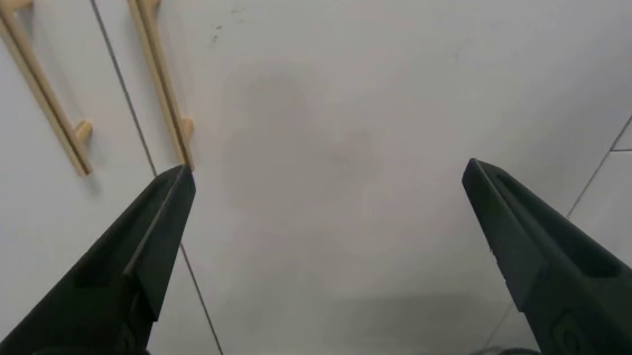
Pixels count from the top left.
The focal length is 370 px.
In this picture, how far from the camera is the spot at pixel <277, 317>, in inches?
17.8 inches.

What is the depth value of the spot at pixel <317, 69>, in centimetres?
24.4 centimetres.

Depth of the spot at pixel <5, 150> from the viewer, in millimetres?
262 millimetres.

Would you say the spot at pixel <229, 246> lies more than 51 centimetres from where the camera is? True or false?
False.

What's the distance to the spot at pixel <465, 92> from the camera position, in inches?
10.4 inches.

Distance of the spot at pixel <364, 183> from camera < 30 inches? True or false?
True.

